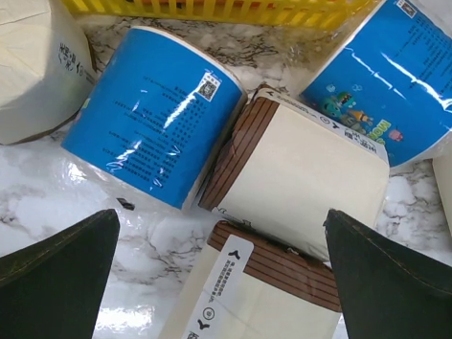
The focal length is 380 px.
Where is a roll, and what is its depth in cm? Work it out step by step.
Pixel: (289, 166)
Edge pixels: (228, 143), (377, 217)
Size in pixels = sqrt((377 - 228)^2 + (217 - 143)^2) = 166 px
True size: about 11.0 cm
Distance from the camera = focal length * true size / size in pixels = 380 * 11.0 / 166 = 25.2 cm
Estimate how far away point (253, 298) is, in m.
0.244
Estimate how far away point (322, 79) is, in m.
0.287
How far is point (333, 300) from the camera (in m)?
0.255
